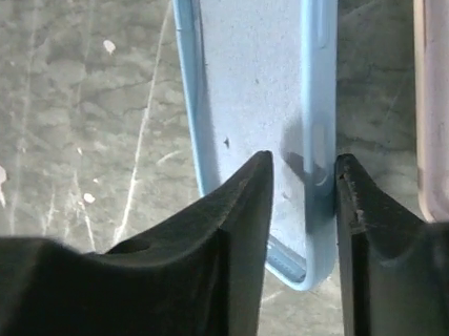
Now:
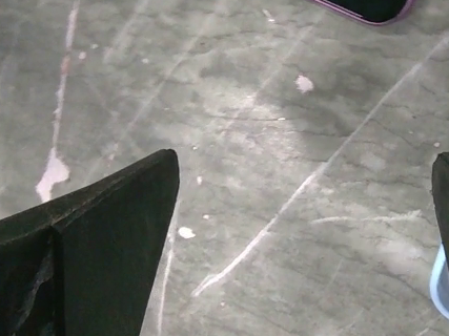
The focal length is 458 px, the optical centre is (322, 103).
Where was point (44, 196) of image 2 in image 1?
[0, 197]
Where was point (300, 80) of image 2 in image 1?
[105, 43]
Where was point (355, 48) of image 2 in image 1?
[127, 3]
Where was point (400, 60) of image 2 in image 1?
[158, 1]
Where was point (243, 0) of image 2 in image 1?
out of view
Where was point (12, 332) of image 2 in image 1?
on the gripper
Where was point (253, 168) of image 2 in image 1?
[107, 129]
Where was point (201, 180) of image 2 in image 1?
[80, 150]
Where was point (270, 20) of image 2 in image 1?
[69, 0]
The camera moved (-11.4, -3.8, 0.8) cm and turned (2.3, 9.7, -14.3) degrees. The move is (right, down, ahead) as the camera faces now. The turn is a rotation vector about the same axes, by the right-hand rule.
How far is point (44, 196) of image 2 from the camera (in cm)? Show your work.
Match in image 1: (0, 197)
Lens distortion: small
Without the rotation = (0, 197) rotated by (-2.3, -9.7, 14.3) degrees = (-154, 125)
Parallax in x = -154 - 44 = -198 px
Pixels from centre = -154 - 322 = -476 px
Depth = (focal length * move right - pixels from centre * move ahead) / parallax = (458 * (-11.4) - (-476) * 0.8) / (-198) = (-5221.2 - (-380.8)) / (-198) = -4840.4 / (-198) = 24.4 cm
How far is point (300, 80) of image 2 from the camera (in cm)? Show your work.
Match in image 1: (105, 43)
Lens distortion: small
Without the rotation = (105, 43) rotated by (-2.3, -9.7, 14.3) degrees = (26, -10)
Parallax in x = 26 - 300 = -274 px
Pixels from centre = 26 - 322 = -296 px
Depth = (focal length * move right - pixels from centre * move ahead) / parallax = (458 * (-11.4) - (-296) * 0.8) / (-274) = (-5221.2 - (-236.8)) / (-274) = -4984.4 / (-274) = 18.2 cm
